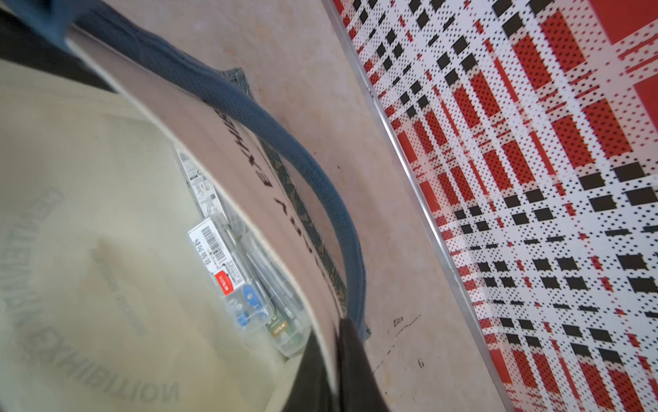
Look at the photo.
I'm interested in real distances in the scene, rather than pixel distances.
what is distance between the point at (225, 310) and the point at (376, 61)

52.7 cm

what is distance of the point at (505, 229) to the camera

42.8 cm

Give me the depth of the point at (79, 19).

8.0 cm

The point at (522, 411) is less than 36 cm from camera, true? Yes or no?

No

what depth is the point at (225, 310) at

28.2 cm

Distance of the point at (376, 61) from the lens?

52.8 cm

